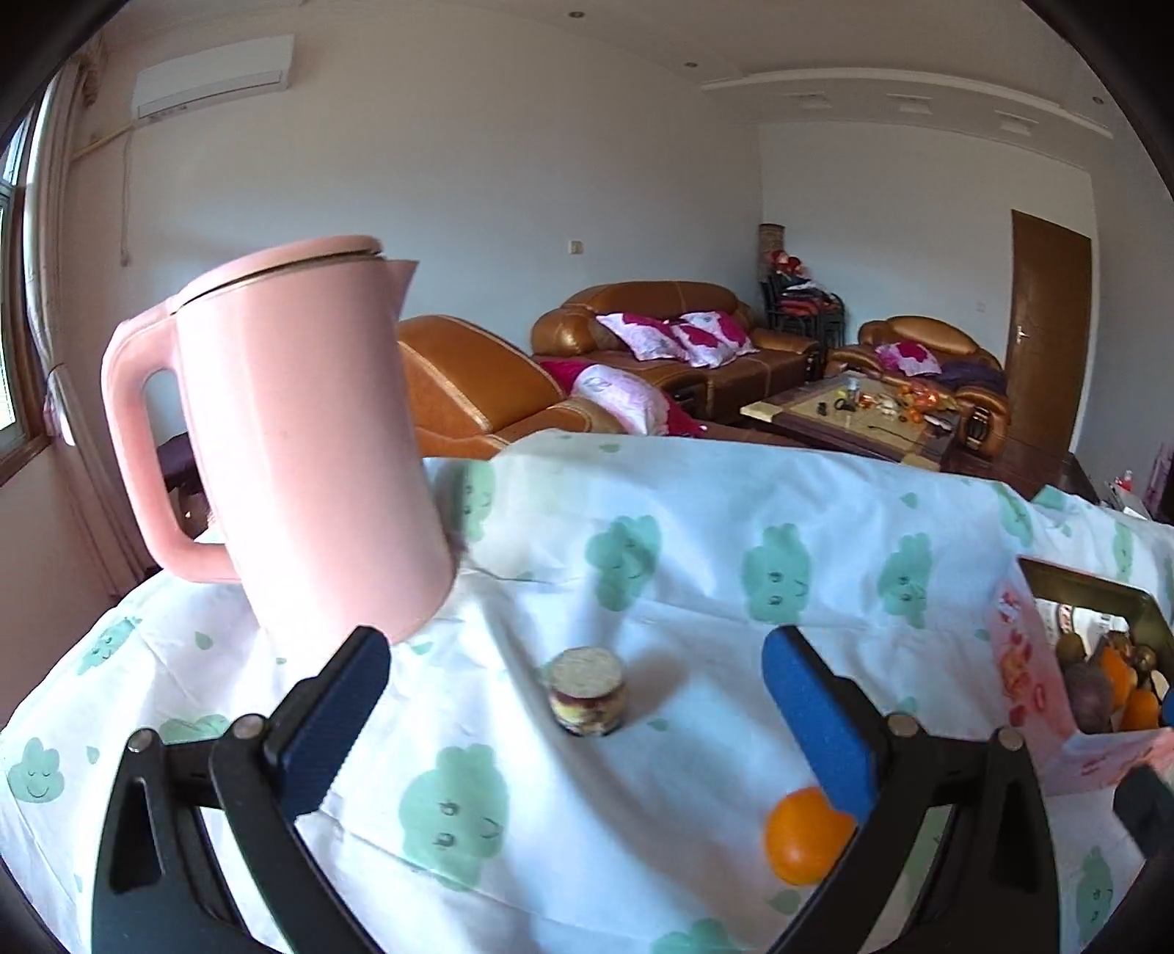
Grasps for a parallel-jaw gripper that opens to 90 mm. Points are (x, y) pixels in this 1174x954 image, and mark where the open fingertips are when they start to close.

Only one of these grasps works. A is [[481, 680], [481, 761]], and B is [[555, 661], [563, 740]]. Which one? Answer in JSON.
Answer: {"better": "B", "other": "misses"}

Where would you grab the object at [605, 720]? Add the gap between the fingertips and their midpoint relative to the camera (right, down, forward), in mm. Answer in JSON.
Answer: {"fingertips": [[526, 696], [649, 693]], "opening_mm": 55, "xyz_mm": [6, 86, 186]}

